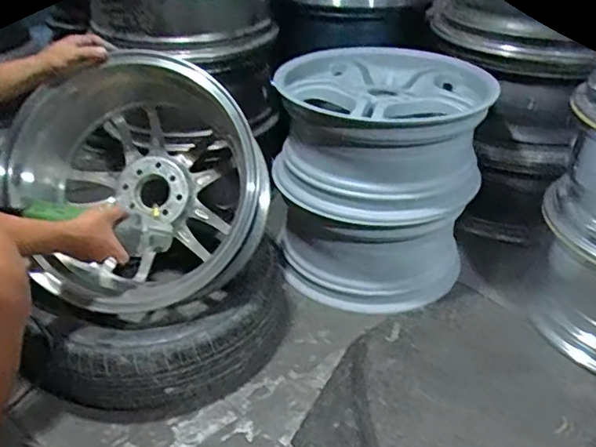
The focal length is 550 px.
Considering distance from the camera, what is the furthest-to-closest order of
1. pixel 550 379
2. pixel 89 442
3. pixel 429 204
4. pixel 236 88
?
1. pixel 236 88
2. pixel 429 204
3. pixel 550 379
4. pixel 89 442

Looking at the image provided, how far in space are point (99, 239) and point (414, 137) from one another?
633mm

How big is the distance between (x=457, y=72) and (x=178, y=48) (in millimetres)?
645

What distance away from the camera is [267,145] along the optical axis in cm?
149.6

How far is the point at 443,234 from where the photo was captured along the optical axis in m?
1.21

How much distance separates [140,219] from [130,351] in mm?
227

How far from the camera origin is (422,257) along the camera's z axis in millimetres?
1204

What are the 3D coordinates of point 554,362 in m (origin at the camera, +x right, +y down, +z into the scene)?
(0.501, 0.273, 1.068)

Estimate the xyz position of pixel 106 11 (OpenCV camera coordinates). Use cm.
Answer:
(-44.0, -48.6, 125.1)

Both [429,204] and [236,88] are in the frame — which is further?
[236,88]

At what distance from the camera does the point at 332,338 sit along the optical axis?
3.667 ft

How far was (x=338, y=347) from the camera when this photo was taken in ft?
3.59

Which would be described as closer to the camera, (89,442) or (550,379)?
(89,442)

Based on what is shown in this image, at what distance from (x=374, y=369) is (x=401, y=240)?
304mm

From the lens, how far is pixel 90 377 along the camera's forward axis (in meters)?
0.93

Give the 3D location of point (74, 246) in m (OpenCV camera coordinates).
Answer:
(-0.377, 0.039, 0.917)

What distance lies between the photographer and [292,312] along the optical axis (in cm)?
118.4

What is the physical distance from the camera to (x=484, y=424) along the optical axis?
93.8cm

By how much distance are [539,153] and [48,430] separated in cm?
121.7

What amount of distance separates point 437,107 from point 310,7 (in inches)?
21.90

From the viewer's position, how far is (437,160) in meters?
1.13

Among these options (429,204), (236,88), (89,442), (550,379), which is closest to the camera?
(89,442)

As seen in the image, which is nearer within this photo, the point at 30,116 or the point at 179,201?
the point at 30,116
